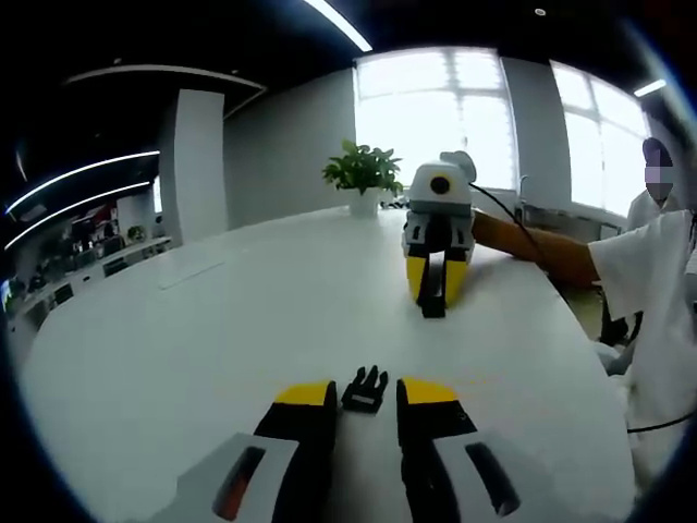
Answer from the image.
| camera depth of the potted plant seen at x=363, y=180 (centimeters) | 94 |
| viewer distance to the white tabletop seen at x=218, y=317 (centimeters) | 21 |
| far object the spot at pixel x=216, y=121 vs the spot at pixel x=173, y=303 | spot at pixel x=216, y=121 |
